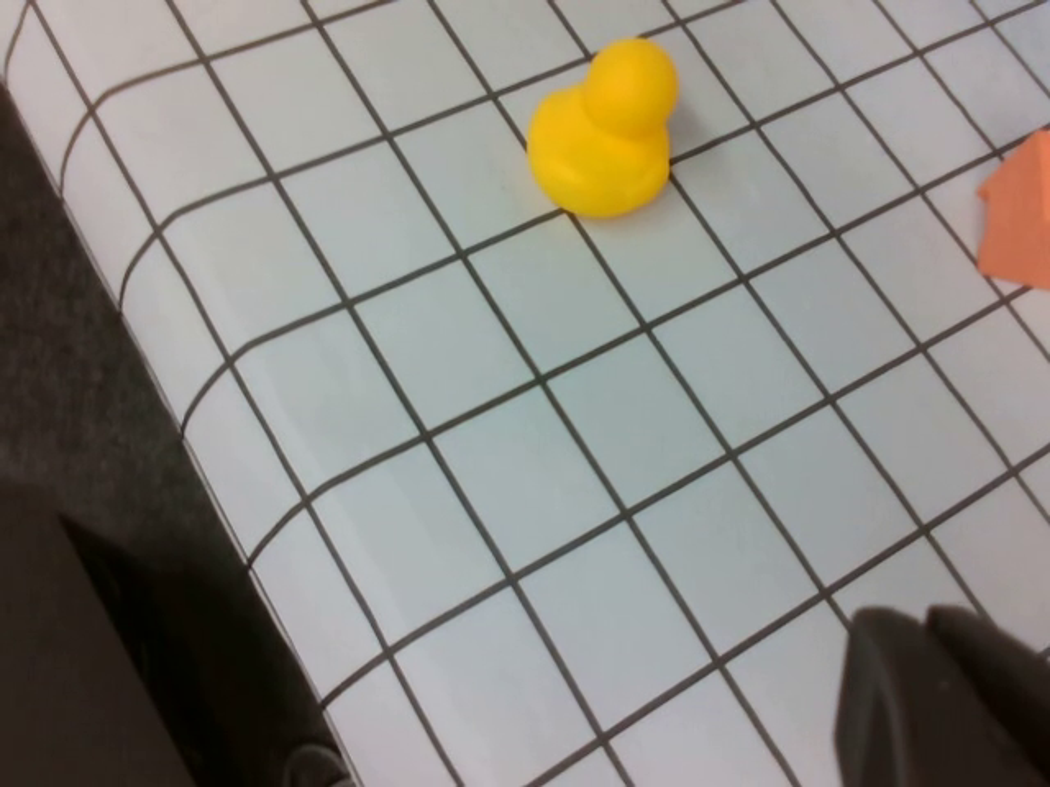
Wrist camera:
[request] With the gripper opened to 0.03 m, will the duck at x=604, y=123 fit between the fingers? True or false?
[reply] false
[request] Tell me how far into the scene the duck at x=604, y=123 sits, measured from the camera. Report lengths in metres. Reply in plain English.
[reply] The camera is 0.304 m from the duck at x=604, y=123.
